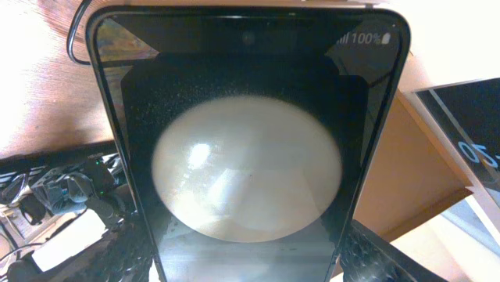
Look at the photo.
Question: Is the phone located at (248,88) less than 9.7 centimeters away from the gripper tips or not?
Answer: Yep

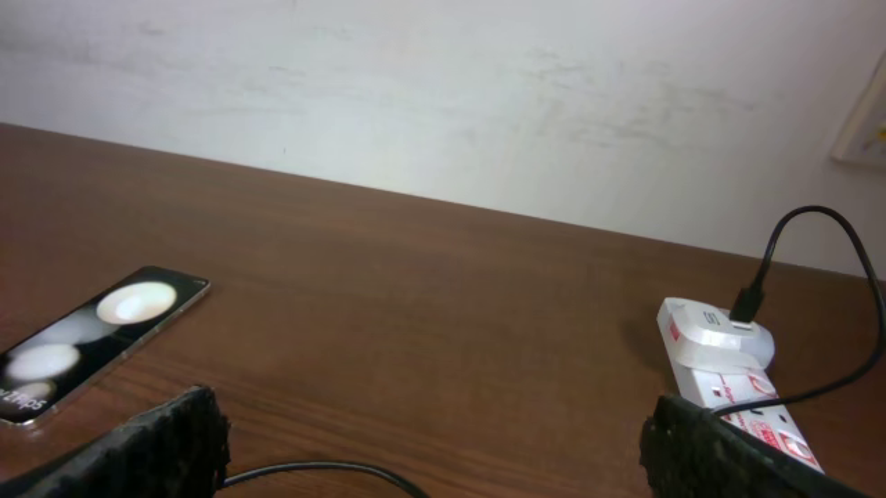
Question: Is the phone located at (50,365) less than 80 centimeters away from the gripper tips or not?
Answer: Yep

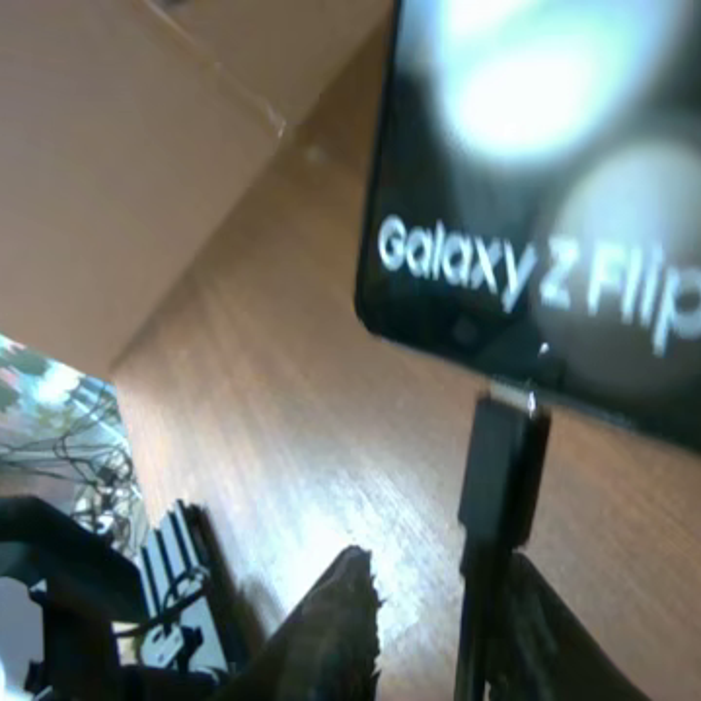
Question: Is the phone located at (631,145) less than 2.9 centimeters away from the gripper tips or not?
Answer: Nope

